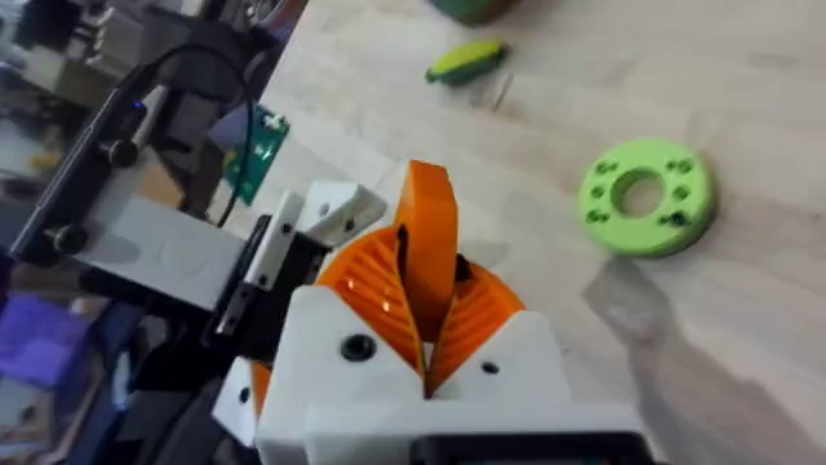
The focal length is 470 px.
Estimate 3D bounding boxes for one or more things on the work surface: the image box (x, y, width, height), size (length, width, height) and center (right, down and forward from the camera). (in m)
green plastic ring: [578, 140, 138, 117], [0.087, 0.083, 0.022], [0.166, -0.022, 0.333] m

